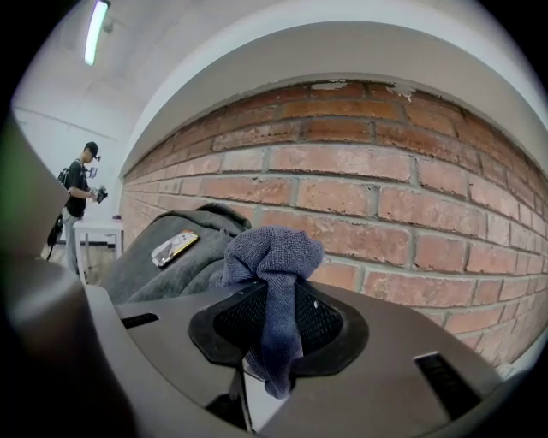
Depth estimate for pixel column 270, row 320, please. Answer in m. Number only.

0.09

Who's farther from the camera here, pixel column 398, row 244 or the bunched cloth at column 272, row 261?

pixel column 398, row 244

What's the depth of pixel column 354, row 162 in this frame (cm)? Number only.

17

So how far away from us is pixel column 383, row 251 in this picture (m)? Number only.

0.14

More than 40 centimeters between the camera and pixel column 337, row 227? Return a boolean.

false

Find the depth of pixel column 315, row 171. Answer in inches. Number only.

7

